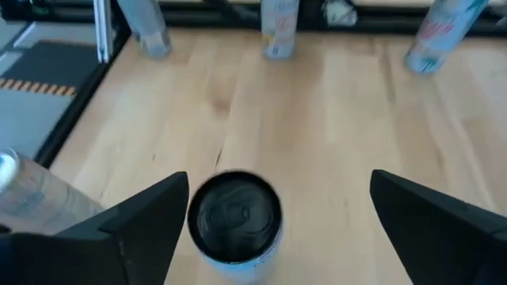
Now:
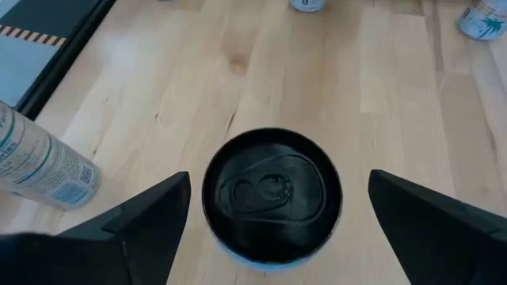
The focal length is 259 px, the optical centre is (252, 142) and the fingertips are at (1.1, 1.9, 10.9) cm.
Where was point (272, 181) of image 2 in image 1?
[235, 207]
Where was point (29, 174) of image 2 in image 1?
[50, 218]
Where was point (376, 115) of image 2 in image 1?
[341, 145]
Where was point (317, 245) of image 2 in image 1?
[265, 247]
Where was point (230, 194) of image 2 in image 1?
[207, 218]
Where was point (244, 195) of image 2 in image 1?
[216, 217]
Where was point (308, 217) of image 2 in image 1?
[260, 230]
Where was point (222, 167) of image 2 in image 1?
[201, 200]
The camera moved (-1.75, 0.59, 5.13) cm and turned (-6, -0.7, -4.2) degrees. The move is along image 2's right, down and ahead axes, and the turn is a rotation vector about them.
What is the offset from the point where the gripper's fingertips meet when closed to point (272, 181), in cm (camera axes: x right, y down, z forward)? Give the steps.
In image 1: (235, 207)
Lens distortion: small
Corrected for the turn = (235, 207) rotated by (6, 0.7, 4.2) degrees = (235, 178)
Disparity in x = 235 - 272 = -37 px
Pixels from centre = 235 - 252 = -17 px
Depth = (focal length * move right - pixels from centre * move ahead) / disparity = (259 * (-1.75) - (-17) * 5.13) / (-37) = (-453.25 - (-87.21)) / (-37) = -366.04 / (-37) = 9.9 cm
Right of the camera = (x - centre x) * depth / focal length = (272 - 252) * 9.9 / 259 = 0.8 cm
Down from the camera = (y - centre y) * depth / focal length = (181 - 142) * 9.9 / 259 = 1.5 cm
From the fingertips = (right, down, depth) - fingertips = (0.8, 1.5, 9.9) - (1.1, 1.9, 10.9) = (-0.3, -0.4, -1.0) cm
Between the fingers? yes
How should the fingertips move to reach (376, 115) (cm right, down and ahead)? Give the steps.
In image 1: (341, 145)
Lens distortion: small
Corrected for the turn = (341, 145) rotated by (6, 0.7, 4.2) degrees = (345, 124)
Disparity in x = 345 - 376 = -31 px
Pixels from centre = 345 - 252 = 93 px
Depth = (focal length * move right - pixels from centre * move ahead) / disparity = (259 * (-1.75) - 93 * 5.13) / (-31) = (-453.25 - 477.09) / (-31) = -930.34 / (-31) = 30.0 cm
Right of the camera = (x - centre x) * depth / focal length = (376 - 252) * 30.0 / 259 = 14.4 cm
Down from the camera = (y - centre y) * depth / focal length = (115 - 142) * 30.0 / 259 = -3.1 cm
From the fingertips = (right, down, depth) - fingertips = (14.4, -3.1, 30.0) - (1.1, 1.9, 10.9) = (13.3, -5.0, 19.1) cm
Between the fingers? no
